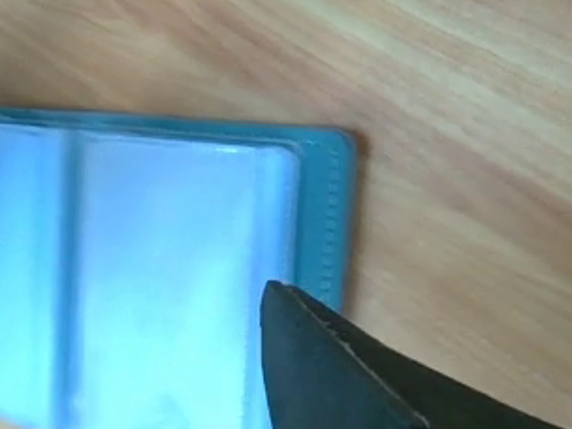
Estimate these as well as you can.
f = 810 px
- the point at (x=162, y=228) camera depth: 214 millimeters
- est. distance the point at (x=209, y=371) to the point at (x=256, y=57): 82 millimeters
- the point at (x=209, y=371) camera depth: 212 millimeters
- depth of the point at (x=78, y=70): 236 millimeters
